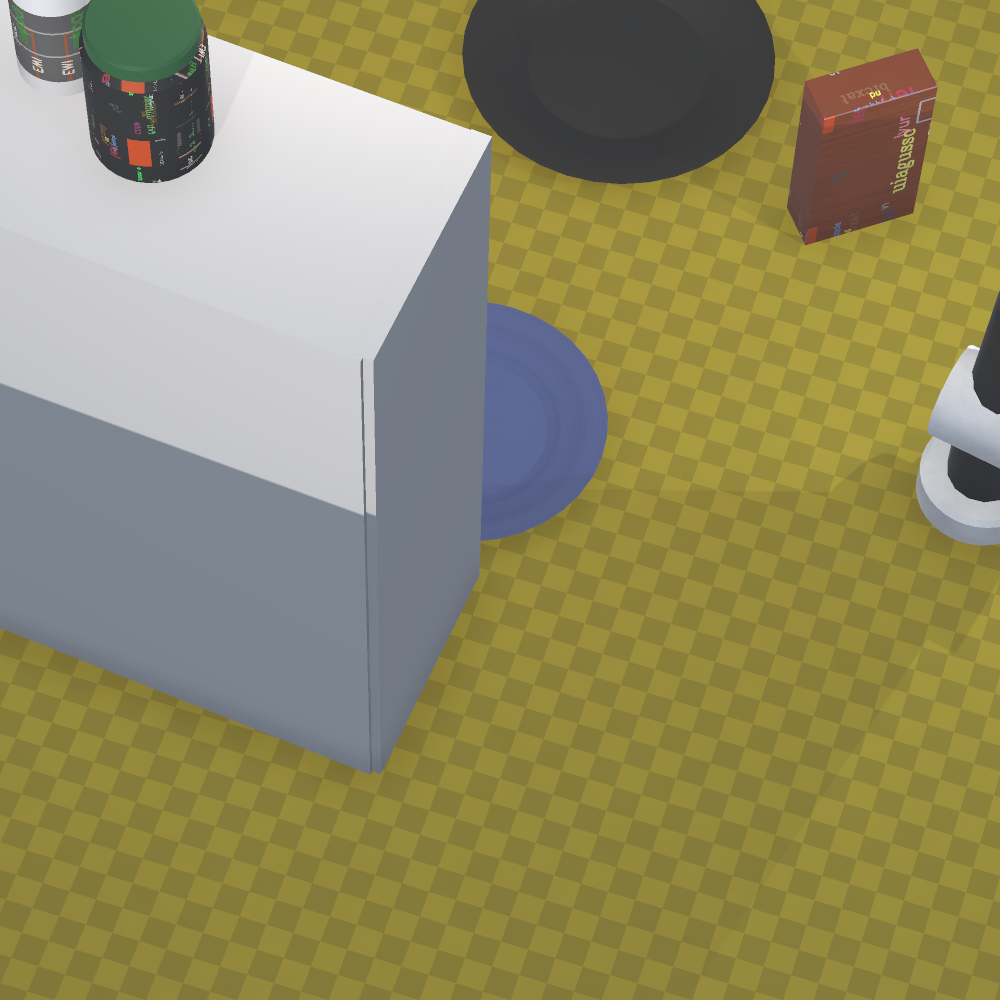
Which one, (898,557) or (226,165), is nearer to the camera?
(226,165)

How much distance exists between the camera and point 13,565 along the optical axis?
2.82 m

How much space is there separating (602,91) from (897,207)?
262mm

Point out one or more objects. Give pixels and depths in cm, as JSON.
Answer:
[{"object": "jar", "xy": [147, 87], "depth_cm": 234.3}, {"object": "plate", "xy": [619, 81], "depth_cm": 317.7}]

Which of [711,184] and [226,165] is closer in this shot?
[226,165]

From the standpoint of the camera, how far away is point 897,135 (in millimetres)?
3012

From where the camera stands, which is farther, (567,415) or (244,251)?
(567,415)

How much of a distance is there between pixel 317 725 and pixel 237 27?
672mm

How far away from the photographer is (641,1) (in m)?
3.22

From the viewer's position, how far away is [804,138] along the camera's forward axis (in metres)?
3.02

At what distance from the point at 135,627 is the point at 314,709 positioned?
143 millimetres

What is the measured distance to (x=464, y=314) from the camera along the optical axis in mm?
2566

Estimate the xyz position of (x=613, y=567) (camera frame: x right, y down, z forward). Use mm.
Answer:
(86, 51, 2953)

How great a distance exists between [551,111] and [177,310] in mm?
813

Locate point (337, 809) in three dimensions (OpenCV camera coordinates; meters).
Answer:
(-0.119, 0.226, 2.847)

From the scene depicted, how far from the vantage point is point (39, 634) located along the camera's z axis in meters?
2.90

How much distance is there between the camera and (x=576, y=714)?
2.89 metres

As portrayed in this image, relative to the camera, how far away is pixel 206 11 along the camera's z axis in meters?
3.21
